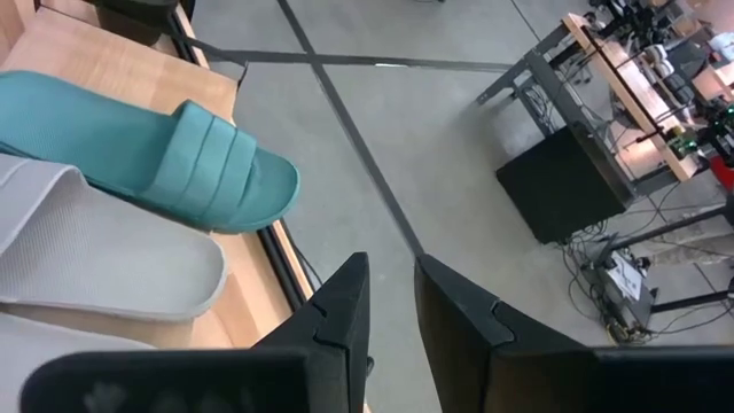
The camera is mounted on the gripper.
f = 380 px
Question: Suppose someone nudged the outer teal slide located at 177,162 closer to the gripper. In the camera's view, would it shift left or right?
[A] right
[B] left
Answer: A

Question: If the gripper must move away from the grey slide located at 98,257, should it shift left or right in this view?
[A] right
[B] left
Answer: A

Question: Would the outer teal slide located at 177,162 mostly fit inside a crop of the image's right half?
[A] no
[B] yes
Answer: A

